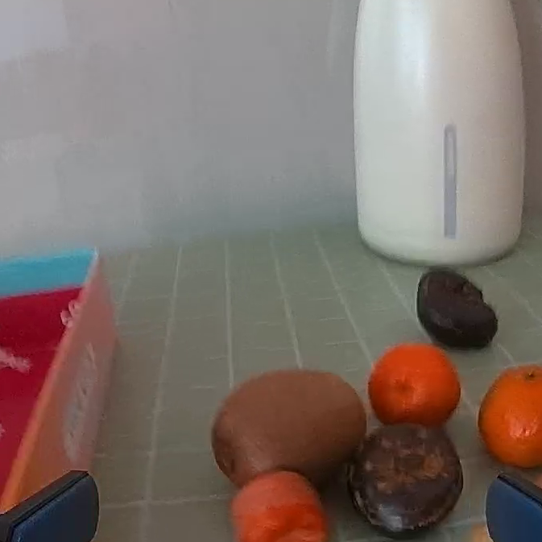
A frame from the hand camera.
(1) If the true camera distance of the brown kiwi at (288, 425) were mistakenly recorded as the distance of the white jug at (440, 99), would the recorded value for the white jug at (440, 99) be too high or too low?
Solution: too low
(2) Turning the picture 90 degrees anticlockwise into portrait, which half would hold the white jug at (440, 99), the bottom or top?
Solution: top
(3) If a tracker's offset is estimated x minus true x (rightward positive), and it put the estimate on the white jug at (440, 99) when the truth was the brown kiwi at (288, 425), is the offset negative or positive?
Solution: positive
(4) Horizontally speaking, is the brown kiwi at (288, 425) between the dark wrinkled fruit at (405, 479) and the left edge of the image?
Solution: yes
